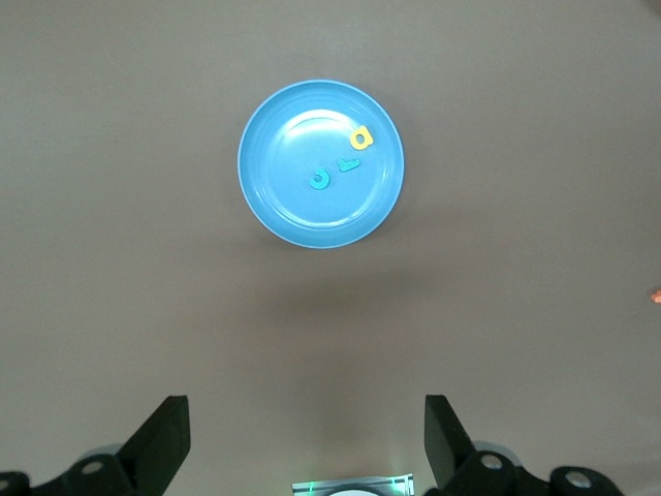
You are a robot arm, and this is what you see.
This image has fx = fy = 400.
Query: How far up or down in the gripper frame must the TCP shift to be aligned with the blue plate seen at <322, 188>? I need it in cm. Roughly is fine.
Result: It's 11 cm up in the gripper's frame.
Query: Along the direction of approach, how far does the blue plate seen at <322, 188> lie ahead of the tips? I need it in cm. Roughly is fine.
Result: Something like 34 cm.
